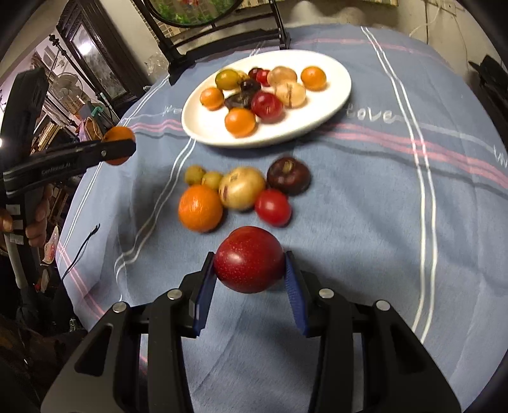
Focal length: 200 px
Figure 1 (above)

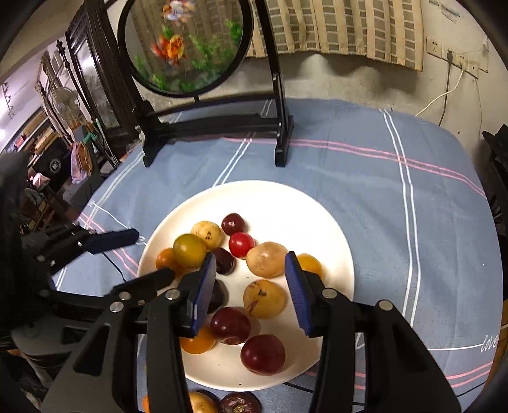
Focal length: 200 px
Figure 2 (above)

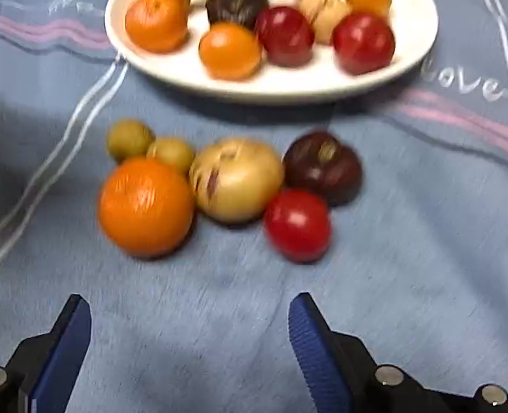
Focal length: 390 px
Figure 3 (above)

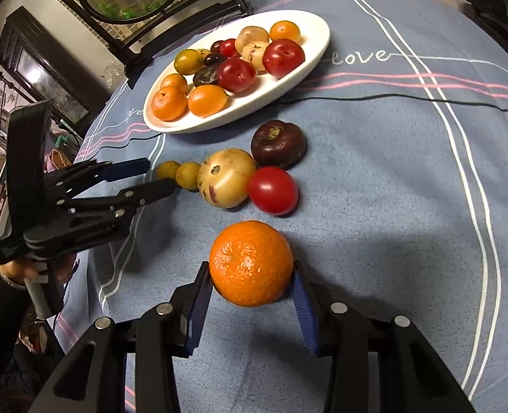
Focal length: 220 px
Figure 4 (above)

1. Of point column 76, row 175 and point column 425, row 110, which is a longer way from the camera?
Point column 76, row 175 is further.
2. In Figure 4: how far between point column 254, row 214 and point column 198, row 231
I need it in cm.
Somewhere around 5.0 centimeters.
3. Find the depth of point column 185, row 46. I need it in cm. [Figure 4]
38.9 centimeters from the camera.
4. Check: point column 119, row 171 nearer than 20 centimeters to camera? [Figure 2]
no
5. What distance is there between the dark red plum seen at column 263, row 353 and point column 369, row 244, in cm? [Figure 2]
roughly 16.6 centimeters
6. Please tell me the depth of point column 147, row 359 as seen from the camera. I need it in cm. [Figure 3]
The depth is 15.5 centimeters.
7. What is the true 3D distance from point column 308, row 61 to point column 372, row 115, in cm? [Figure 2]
I'd say 58.1 centimeters.
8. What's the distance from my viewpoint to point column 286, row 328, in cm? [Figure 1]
It's 13.0 centimeters away.
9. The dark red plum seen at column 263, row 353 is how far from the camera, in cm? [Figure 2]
12.4 centimeters, roughly.
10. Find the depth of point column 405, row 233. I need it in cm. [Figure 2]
About 18.8 centimeters.
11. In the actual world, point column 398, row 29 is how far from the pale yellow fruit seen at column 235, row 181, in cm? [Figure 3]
Just about 19.1 centimeters.
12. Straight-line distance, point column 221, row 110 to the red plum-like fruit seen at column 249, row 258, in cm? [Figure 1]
roughly 25.6 centimeters
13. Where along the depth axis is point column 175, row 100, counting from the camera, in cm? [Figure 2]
Close to 113.4 centimeters.
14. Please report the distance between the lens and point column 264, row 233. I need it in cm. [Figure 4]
About 10.5 centimeters.
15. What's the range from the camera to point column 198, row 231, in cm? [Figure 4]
About 17.1 centimeters.
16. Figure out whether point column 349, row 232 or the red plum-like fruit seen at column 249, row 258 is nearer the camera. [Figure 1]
That's the red plum-like fruit seen at column 249, row 258.
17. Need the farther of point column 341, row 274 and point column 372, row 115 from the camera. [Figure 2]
Looks like point column 372, row 115.
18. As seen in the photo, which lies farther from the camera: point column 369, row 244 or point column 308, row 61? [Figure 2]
Farther: point column 308, row 61
